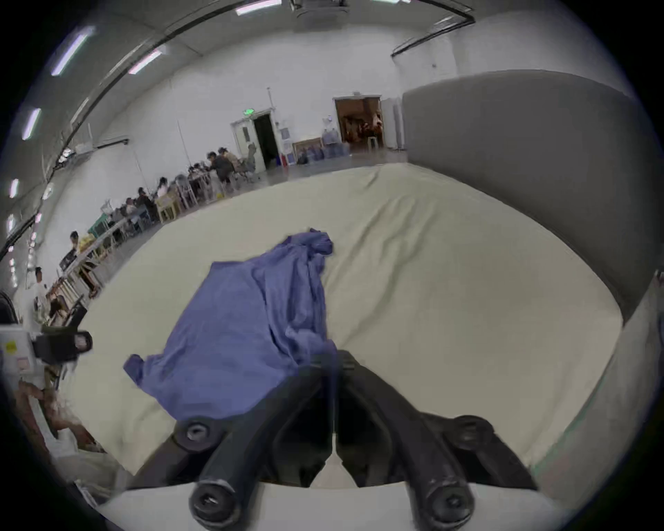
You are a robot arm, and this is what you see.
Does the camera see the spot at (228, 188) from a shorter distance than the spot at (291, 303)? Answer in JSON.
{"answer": false}
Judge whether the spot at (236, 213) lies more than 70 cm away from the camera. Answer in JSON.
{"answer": true}
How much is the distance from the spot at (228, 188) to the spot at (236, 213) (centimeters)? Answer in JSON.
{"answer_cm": 455.4}
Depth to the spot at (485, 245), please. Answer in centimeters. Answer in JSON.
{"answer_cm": 36.1}
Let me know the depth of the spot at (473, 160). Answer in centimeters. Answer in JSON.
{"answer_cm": 59.2}
